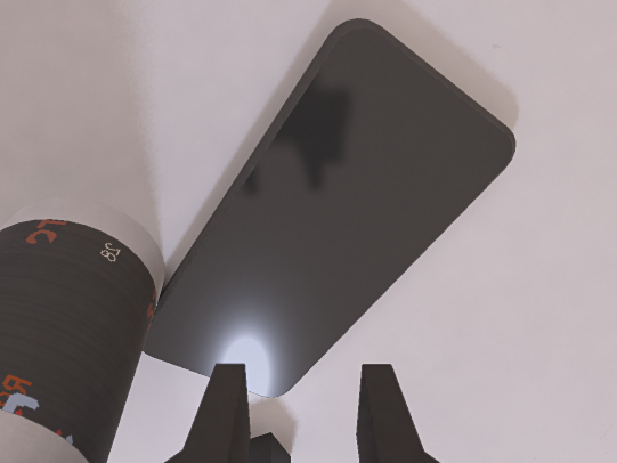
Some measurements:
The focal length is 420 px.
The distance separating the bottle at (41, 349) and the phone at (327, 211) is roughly 90 millimeters.
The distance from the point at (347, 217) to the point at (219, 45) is 68 millimeters.
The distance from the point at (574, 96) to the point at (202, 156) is 124 millimeters.
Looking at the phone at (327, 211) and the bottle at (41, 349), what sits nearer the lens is the bottle.
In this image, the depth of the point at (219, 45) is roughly 121 millimeters.
